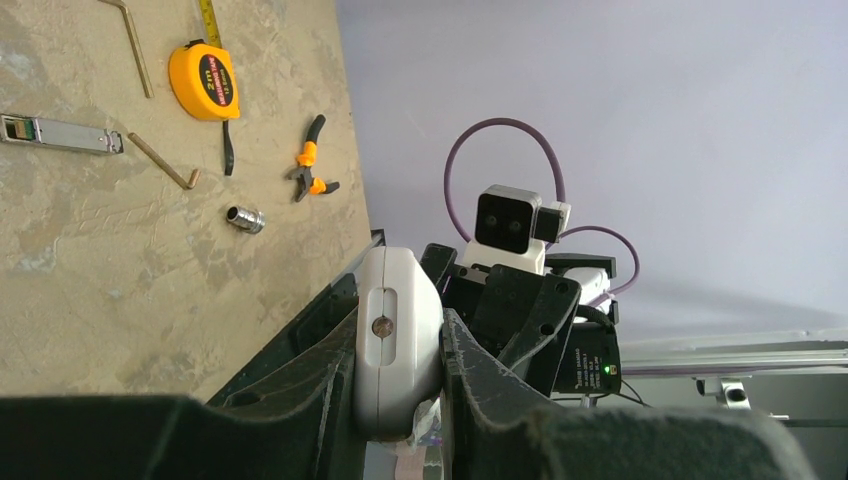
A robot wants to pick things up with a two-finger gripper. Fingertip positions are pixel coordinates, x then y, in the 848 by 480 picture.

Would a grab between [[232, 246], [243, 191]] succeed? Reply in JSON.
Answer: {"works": true}

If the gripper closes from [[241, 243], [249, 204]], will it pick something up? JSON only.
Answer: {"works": true}

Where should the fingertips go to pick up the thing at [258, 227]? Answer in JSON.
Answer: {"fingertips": [[235, 238], [242, 200]]}

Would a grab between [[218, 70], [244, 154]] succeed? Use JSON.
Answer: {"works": false, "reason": "finger_hits_object"}

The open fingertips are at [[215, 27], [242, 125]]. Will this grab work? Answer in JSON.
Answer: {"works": false, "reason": "misses"}

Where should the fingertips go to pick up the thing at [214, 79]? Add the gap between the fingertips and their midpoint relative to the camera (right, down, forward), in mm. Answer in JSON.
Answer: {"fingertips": [[178, 26], [216, 135]], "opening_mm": 83, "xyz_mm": [-186, -129, 341]}

